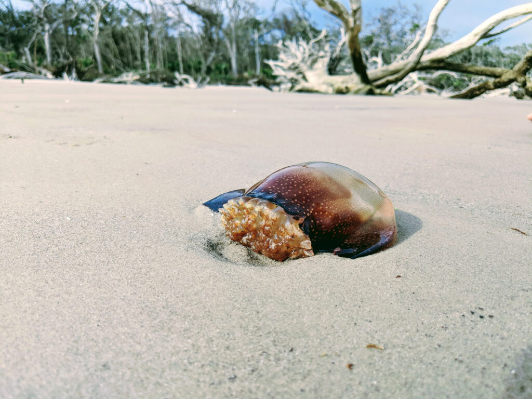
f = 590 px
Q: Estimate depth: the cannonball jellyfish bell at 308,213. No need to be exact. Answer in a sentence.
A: The picture puts the cannonball jellyfish bell at 308,213 at a depth of 51 cm.
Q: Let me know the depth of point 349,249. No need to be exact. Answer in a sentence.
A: From where the picture was taken, point 349,249 is about 52 cm away.
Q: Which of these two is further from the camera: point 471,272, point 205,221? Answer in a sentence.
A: Between point 471,272 and point 205,221, the one lying at greater depth is point 205,221.
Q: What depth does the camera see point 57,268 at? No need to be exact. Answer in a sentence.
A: Judging by eye, point 57,268 is 48 cm from the camera.
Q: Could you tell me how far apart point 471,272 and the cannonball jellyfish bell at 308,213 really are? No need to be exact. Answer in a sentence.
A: The actual distance between point 471,272 and the cannonball jellyfish bell at 308,213 is close to 14 cm.
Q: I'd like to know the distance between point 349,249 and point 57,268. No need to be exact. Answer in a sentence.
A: The direct distance between point 349,249 and point 57,268 works out to 25 cm.
